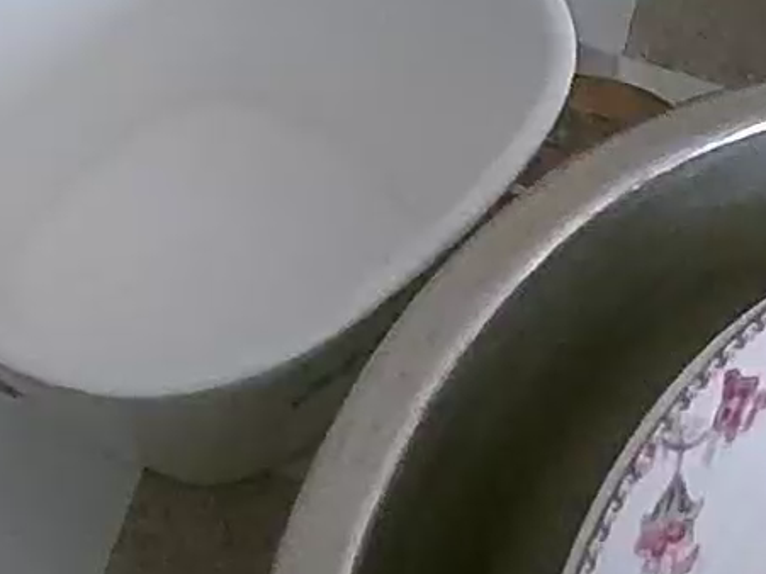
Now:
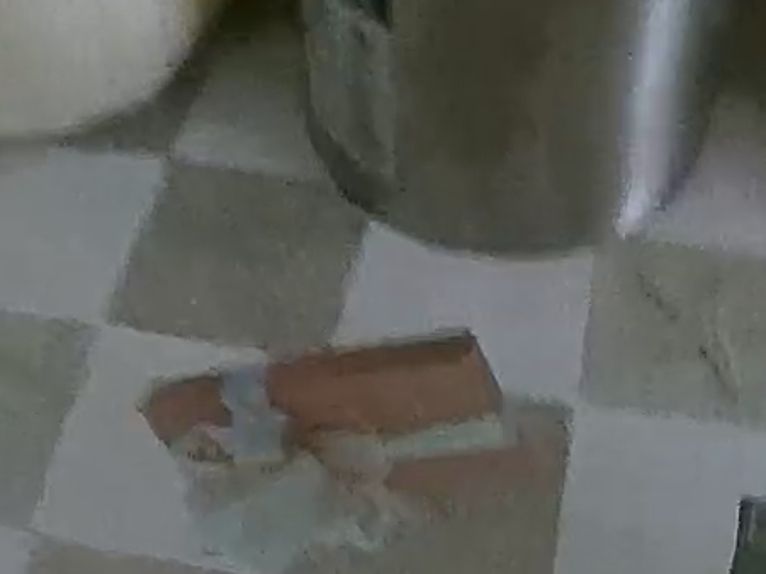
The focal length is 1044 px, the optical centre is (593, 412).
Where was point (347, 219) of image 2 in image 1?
out of view
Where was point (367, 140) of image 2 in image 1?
out of view
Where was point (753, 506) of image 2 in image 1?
out of view
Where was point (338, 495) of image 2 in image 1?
out of view
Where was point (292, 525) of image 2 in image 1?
out of view
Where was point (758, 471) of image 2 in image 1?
out of view
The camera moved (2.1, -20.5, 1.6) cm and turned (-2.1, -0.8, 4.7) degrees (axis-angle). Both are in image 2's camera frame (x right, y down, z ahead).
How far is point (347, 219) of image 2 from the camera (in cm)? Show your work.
Match in image 1: out of view, so can't triangulate
Estimated depth ≈ 29.8 cm
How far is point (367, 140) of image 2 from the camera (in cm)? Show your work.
Match in image 1: out of view, so can't triangulate
Estimated depth ≈ 27.3 cm
